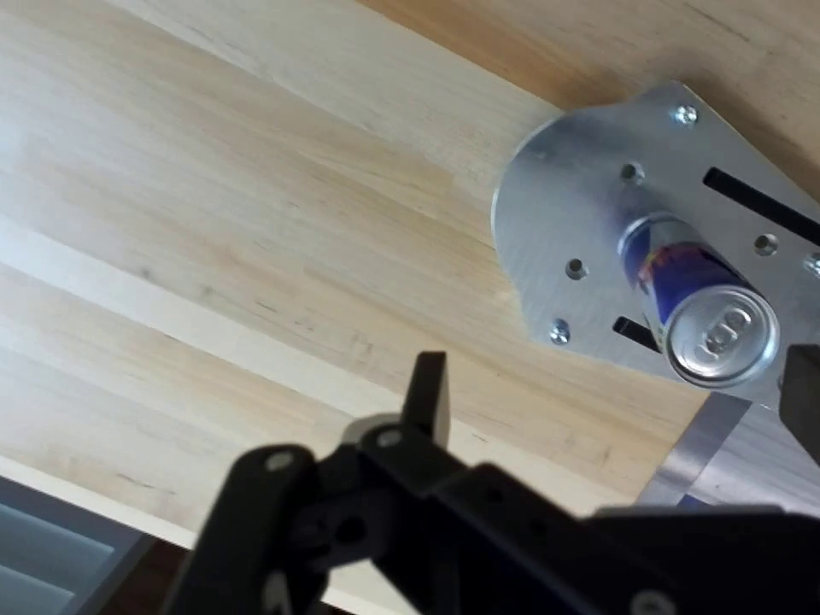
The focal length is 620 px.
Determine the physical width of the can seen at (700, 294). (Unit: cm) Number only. 4.8
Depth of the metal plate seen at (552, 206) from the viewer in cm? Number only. 39.9
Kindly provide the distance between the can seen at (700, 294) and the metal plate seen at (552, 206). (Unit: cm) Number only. 14.2
